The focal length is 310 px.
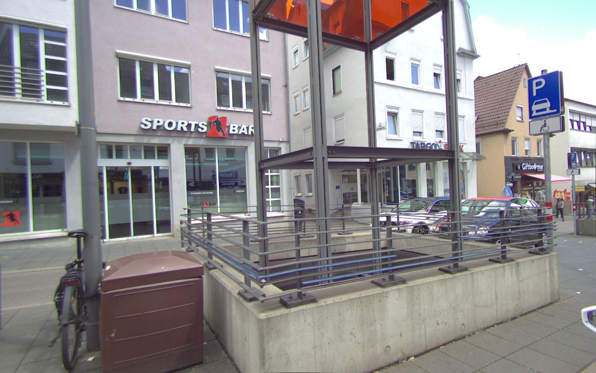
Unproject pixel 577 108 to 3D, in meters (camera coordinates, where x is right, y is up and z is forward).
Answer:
(27.47, 7.67, 30.29)

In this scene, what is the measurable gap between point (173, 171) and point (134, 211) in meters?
1.92

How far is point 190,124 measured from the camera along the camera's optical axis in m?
11.3

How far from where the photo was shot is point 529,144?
25.0 metres

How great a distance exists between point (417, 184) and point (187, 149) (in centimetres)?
1283

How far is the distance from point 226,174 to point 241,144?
1783 centimetres

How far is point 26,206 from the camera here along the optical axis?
9101mm

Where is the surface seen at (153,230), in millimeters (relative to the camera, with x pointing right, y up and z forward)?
(-5328, -1446, 11113)

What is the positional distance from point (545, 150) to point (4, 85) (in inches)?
1529

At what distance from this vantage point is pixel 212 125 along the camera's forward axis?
1171 centimetres

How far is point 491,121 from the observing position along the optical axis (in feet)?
76.7

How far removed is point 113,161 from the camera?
1051cm

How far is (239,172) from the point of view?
100.0ft

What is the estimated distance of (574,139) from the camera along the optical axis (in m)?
29.8

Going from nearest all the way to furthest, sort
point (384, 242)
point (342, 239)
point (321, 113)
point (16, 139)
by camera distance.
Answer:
1. point (321, 113)
2. point (342, 239)
3. point (384, 242)
4. point (16, 139)

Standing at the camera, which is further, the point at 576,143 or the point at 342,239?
the point at 576,143

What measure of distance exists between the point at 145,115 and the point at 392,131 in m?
12.6

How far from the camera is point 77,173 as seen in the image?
2.80 m

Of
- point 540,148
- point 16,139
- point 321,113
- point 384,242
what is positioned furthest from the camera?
point 540,148

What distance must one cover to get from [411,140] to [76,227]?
1625cm

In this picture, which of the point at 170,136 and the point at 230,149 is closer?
the point at 170,136

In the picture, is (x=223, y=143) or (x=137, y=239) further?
(x=223, y=143)

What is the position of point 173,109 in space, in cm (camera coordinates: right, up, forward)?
(-464, 278, 1116)
